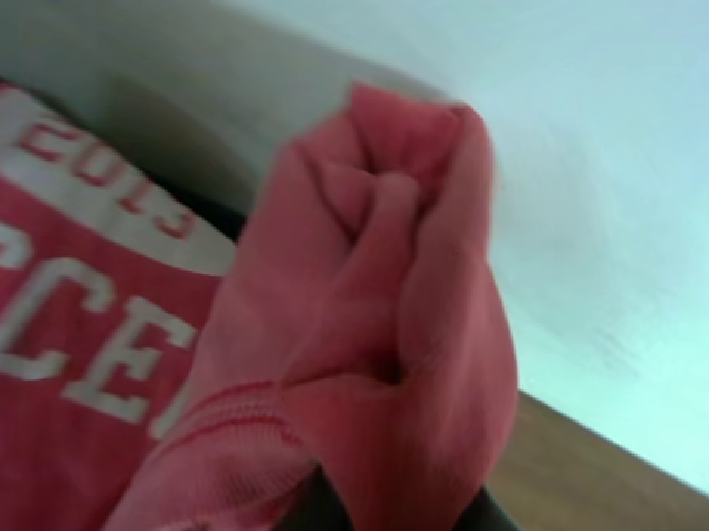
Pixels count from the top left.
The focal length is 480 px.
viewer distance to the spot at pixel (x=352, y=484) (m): 0.066
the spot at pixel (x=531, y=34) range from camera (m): 0.184
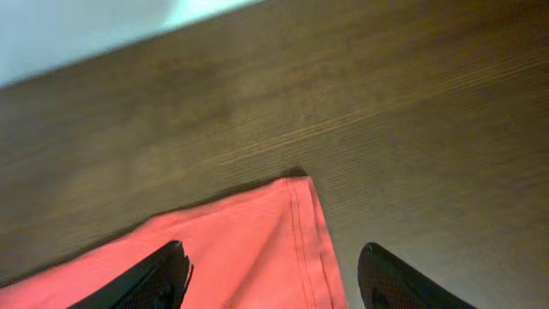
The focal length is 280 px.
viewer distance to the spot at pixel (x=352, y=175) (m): 0.225
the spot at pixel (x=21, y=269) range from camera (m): 0.238
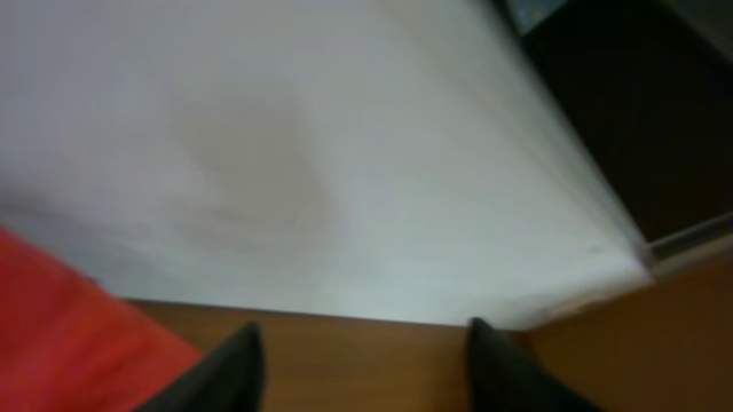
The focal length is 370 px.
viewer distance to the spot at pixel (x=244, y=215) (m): 0.289
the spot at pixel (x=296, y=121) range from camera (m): 0.220
